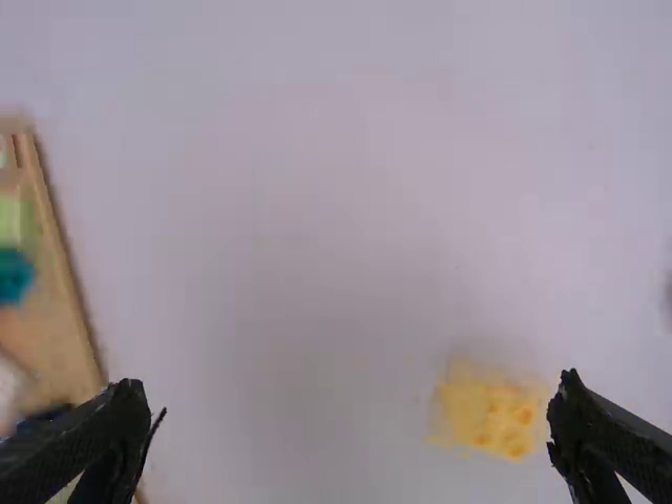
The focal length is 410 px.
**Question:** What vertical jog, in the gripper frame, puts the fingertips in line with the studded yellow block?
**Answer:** down: 83 mm

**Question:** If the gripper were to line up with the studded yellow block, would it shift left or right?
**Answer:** right

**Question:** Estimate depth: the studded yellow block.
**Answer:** approx. 198 mm

